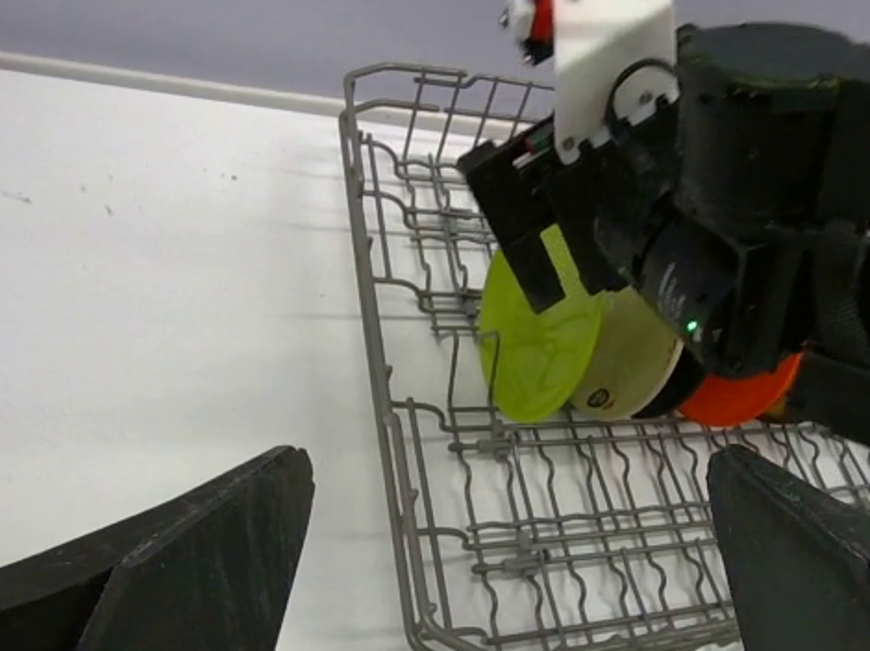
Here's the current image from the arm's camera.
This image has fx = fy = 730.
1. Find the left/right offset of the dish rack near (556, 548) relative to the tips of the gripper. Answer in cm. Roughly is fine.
right 2 centimetres
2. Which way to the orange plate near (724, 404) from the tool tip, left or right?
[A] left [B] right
[B] right
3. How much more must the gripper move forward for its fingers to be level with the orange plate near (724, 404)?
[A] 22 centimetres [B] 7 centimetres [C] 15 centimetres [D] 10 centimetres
[A] 22 centimetres
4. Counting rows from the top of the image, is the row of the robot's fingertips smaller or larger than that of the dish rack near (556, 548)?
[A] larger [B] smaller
[B] smaller
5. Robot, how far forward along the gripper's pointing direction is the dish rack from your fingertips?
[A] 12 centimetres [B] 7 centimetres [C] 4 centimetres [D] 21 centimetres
[A] 12 centimetres
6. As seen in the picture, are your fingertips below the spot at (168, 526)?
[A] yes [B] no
[B] no
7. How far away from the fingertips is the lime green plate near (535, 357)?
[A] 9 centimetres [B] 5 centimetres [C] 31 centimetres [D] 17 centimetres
[C] 31 centimetres
